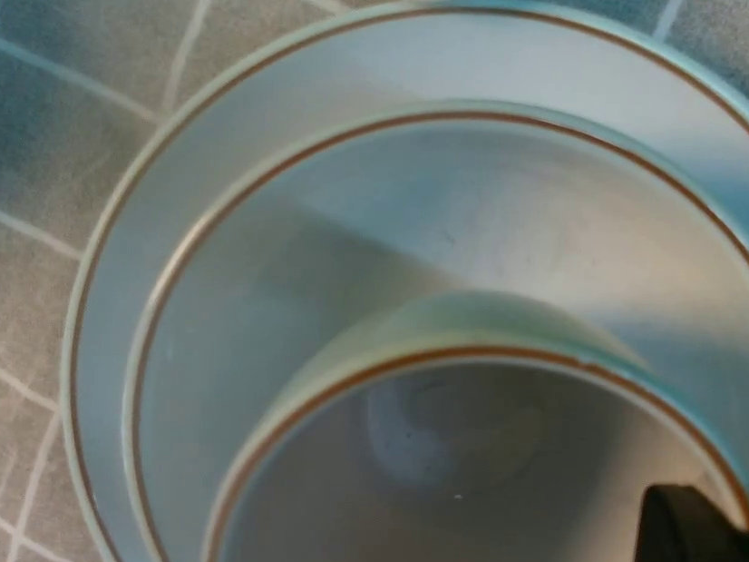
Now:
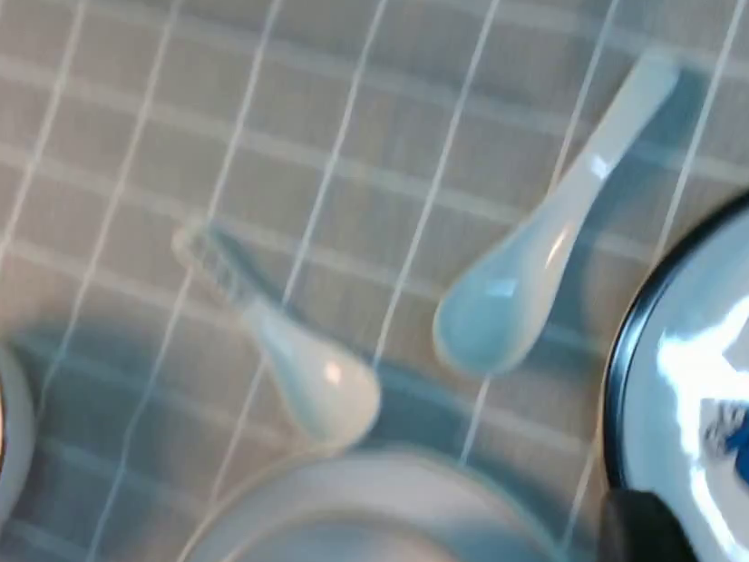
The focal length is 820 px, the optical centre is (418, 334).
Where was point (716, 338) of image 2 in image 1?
out of view
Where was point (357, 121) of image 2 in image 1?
out of view
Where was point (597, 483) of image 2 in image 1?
out of view
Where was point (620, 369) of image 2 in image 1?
out of view
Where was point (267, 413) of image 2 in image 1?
out of view
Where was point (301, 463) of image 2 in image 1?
[359, 19]
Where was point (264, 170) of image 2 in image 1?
out of view
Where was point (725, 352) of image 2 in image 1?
out of view
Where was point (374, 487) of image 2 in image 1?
[498, 77]
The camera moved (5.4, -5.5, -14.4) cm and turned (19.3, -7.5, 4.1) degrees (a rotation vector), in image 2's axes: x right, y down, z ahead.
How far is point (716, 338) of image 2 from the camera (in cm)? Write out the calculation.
Same point in image 1: out of view, so can't triangulate
Depth by eye ≈ 30.0 cm
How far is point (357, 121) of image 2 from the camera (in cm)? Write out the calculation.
Same point in image 1: out of view, so can't triangulate
Depth by eye ≈ 34.5 cm
